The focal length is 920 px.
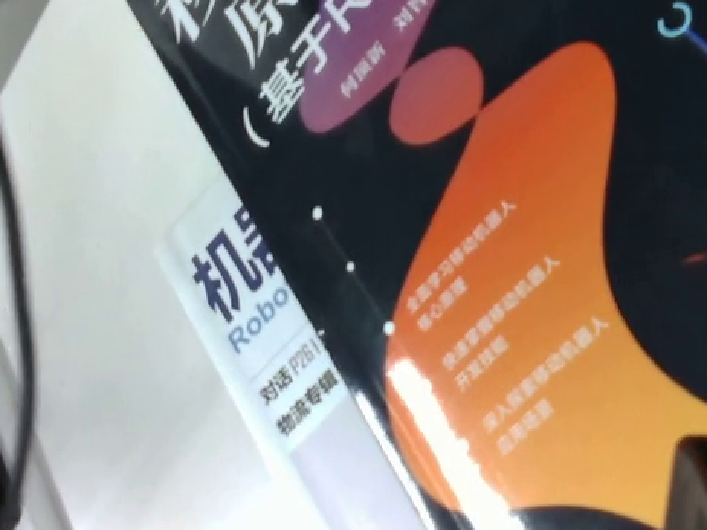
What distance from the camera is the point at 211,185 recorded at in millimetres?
273

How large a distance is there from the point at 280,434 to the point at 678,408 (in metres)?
0.113

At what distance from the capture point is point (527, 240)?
18.7 cm

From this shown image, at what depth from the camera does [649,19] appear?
0.173 meters

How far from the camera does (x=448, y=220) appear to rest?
20.1 centimetres

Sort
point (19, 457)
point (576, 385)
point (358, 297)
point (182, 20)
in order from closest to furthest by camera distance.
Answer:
point (576, 385) → point (358, 297) → point (182, 20) → point (19, 457)

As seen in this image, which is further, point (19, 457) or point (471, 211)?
point (19, 457)

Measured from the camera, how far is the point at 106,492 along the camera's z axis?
32.6 cm

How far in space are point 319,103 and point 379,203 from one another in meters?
0.033

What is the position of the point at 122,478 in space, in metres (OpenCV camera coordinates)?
(-0.078, 0.073, 0.319)

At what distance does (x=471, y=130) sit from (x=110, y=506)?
0.654ft

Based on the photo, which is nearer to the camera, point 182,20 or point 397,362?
point 397,362

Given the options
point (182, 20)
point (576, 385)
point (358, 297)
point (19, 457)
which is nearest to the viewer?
point (576, 385)

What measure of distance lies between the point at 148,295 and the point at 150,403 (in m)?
0.037

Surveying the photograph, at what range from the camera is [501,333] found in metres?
0.190

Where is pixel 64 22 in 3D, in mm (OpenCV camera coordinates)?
(-115, -97, 372)

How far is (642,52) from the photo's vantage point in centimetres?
17.4

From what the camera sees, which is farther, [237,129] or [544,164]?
[237,129]

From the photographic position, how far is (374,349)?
214 mm

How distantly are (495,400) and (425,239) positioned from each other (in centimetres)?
3.9

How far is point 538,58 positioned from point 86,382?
0.220m

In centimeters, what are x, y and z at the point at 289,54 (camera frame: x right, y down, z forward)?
(-1.7, -5.4, 23.9)

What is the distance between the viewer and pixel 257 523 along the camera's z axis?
0.266 m
